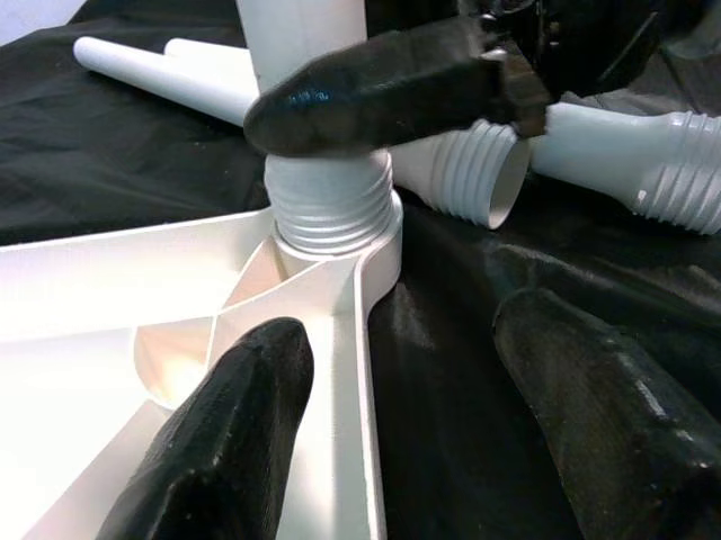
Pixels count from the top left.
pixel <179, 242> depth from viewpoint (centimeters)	21.8
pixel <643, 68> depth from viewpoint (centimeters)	12.9
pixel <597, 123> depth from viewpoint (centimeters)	22.9
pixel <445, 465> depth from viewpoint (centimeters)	16.6
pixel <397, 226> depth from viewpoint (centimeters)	20.3
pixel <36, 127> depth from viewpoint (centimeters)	37.0
